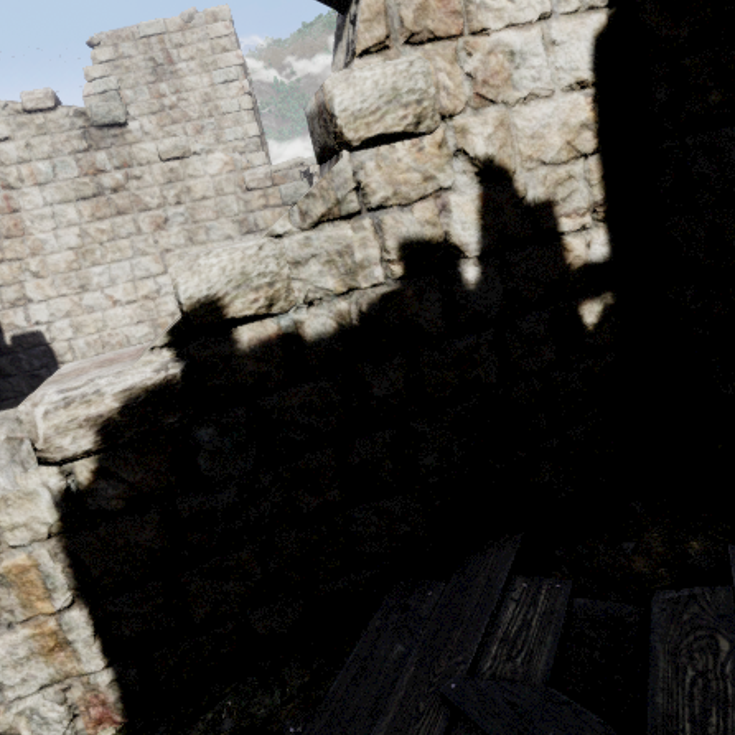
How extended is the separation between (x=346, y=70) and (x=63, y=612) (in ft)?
12.4

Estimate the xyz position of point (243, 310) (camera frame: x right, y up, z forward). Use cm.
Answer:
(-77, 36, 318)

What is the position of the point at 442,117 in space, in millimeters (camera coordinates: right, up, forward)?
(480, 1634, 3347)

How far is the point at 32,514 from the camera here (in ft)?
10.2

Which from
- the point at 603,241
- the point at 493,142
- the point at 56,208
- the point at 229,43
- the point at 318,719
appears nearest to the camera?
the point at 318,719

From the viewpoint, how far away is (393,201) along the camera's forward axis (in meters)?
3.36

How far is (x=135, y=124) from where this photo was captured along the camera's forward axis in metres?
10.8

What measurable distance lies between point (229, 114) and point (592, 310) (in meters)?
14.7

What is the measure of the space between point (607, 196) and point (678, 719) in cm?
309

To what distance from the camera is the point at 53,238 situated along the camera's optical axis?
10.8 m

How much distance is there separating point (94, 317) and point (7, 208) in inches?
111

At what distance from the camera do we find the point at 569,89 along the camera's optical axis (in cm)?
357

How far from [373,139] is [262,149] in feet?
48.3

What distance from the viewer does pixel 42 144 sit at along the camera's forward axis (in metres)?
10.4

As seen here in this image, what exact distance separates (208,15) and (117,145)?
6.82m

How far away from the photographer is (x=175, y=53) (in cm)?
1472

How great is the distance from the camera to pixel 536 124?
3.55m

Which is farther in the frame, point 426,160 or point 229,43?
point 229,43

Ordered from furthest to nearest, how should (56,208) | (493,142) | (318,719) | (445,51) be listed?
(56,208) > (493,142) > (445,51) > (318,719)

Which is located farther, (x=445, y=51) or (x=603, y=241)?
(x=603, y=241)

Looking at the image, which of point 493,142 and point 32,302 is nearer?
point 493,142

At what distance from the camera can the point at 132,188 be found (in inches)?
432

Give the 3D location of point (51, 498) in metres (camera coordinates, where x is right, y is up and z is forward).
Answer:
(-1.89, -0.77, 3.11)
